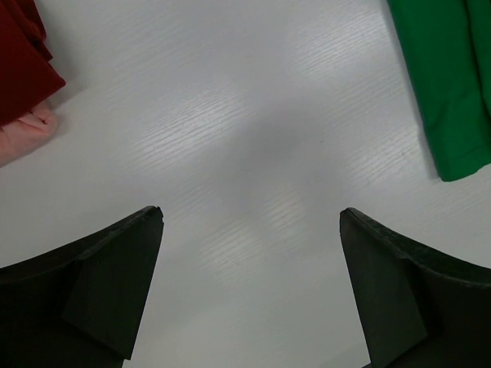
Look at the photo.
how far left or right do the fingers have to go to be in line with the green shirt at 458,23 About 18.3 centimetres right, I think.
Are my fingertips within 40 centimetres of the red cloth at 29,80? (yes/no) yes
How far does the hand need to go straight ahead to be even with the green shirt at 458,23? Roughly 20.6 centimetres.
